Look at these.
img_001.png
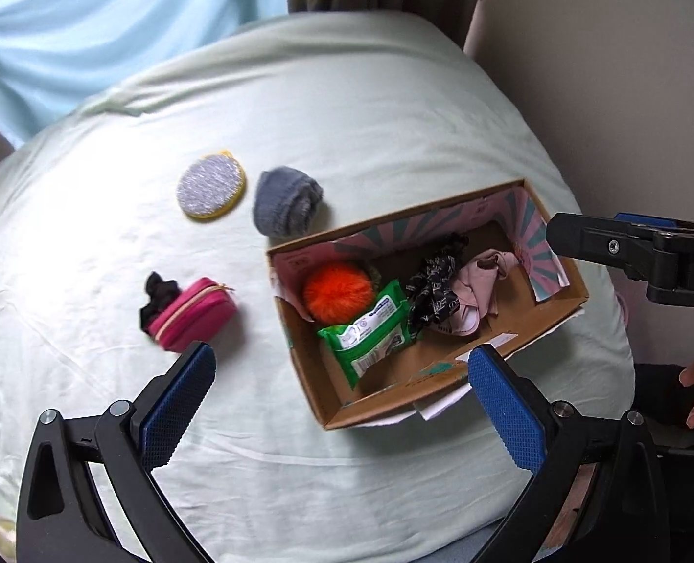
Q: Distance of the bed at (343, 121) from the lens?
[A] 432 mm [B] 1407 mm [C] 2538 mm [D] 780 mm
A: A
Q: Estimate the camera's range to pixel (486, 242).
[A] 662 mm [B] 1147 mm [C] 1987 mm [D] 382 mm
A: D
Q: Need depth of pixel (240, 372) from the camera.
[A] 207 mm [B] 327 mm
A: B
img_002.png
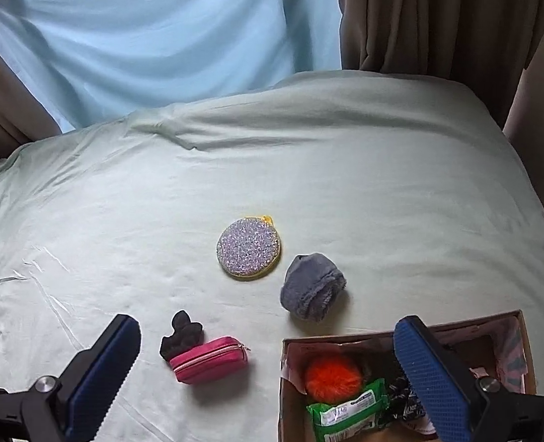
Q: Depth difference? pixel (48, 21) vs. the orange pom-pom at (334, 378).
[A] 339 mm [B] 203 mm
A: A
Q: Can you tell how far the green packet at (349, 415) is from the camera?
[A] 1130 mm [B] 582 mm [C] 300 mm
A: C
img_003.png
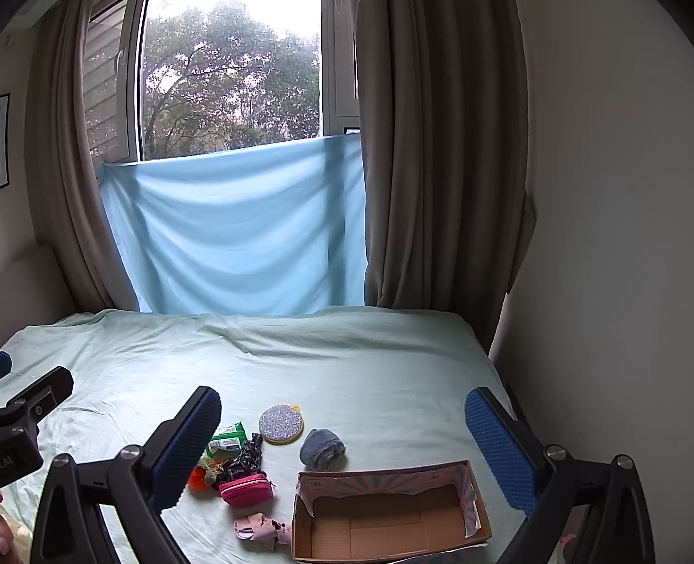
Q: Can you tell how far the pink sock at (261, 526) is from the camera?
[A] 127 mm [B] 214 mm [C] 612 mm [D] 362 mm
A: D
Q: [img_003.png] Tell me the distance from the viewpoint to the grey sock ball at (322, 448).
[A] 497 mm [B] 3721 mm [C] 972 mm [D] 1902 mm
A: A
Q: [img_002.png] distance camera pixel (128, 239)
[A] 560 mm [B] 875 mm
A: A
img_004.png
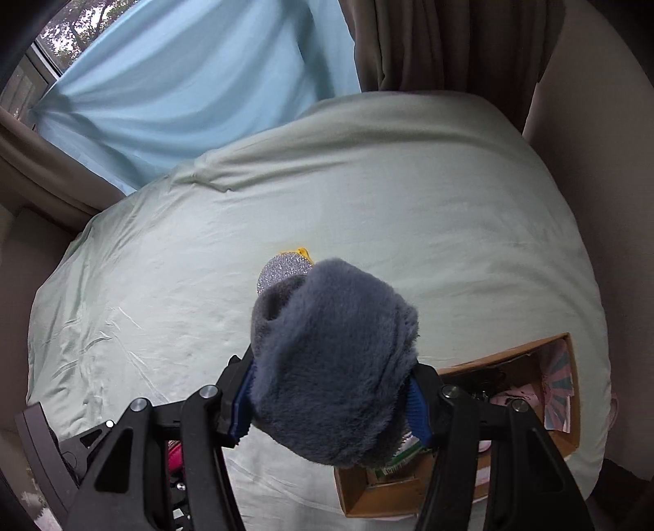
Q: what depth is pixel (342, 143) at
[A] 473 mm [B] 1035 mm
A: A
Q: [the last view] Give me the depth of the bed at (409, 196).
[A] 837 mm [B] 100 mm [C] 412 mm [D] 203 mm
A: C
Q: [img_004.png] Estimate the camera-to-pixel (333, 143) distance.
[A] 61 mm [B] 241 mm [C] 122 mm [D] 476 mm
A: D
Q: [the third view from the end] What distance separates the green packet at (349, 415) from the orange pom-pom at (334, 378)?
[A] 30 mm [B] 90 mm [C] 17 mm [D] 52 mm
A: D
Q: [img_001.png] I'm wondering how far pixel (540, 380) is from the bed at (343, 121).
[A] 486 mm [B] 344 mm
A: A
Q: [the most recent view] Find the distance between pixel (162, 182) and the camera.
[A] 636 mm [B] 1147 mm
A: A
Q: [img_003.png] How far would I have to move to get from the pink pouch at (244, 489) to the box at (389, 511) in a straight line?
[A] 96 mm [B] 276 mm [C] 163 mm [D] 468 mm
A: B
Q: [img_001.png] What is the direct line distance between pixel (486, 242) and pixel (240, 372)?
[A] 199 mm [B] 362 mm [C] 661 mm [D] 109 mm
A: B
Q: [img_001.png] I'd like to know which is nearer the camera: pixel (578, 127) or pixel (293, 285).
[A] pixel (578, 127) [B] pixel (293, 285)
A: B
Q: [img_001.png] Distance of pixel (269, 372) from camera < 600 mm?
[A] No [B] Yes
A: B
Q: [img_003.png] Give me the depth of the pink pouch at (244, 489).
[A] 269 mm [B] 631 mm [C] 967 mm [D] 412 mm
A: D
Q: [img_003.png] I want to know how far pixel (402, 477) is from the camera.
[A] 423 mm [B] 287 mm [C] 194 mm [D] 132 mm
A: A
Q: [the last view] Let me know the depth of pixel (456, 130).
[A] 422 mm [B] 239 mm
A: A
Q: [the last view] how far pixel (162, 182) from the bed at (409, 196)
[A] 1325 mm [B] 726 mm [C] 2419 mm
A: B
